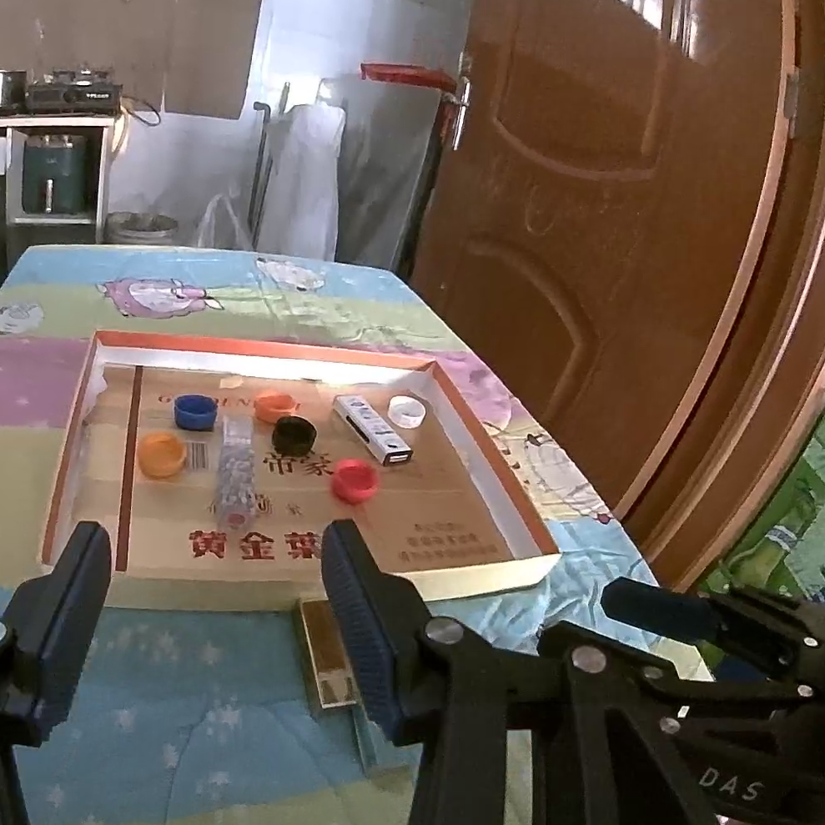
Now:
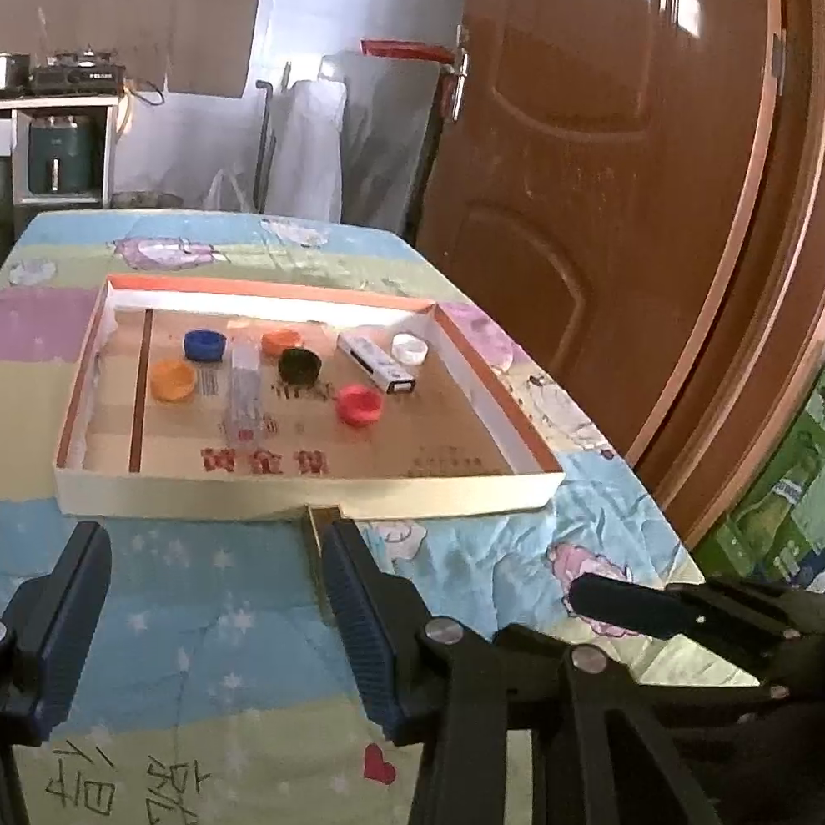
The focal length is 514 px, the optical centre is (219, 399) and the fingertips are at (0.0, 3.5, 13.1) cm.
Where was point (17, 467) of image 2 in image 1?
[3, 549]
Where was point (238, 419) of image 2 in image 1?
[230, 503]
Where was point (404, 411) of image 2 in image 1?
[400, 484]
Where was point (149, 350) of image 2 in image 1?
[138, 416]
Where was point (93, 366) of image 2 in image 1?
[79, 435]
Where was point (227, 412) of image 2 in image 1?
[218, 493]
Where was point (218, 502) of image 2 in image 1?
[207, 591]
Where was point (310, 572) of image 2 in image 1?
[299, 665]
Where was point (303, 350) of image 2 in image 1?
[297, 419]
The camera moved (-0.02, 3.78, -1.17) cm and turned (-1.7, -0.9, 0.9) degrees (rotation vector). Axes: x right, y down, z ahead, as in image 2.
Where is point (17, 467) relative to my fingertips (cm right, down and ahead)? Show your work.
Match in image 1: (3, 549)
Lens distortion: too large to triangulate
Depth ≈ 27.1 cm
Right of the camera ≈ -11.3 cm
Down from the camera ≈ 3.8 cm
From the fingertips = (right, down, depth) - fingertips = (-11.3, 3.8, 27.1) - (0.0, 3.5, 13.1) = (-11.3, 0.3, 14.0) cm
Would the fingertips close on that exact spot? no
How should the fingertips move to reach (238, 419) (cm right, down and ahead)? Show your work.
Match in image 1: (230, 503)
Lens distortion: small
Corrected for the turn = (230, 503) rotated by (1.7, 0.9, -0.9) degrees = (240, 487)
Parallax in y = 487 - 419 = 68 px
Pixels from centre = 487 - 399 = 88 px
Depth = (focal length * move down - pixels from centre * move ahead) / parallax = (514 * 3.78 - 88 * (-1.17)) / 68 = (1942.92 - (-102.96)) / 68 = 2045.88 / 68 = 30.1 cm
Right of the camera = (x - centre x) * depth / focal length = (238 - 219) * 30.1 / 514 = 1.1 cm
Down from the camera = (y - centre y) * depth / focal length = (419 - 399) * 30.1 / 514 = 1.2 cm
From the fingertips = (right, down, depth) - fingertips = (1.1, 1.2, 30.1) - (0.0, 3.5, 13.1) = (1.1, -2.3, 17.0) cm
Would the fingertips close on that exact spot? no
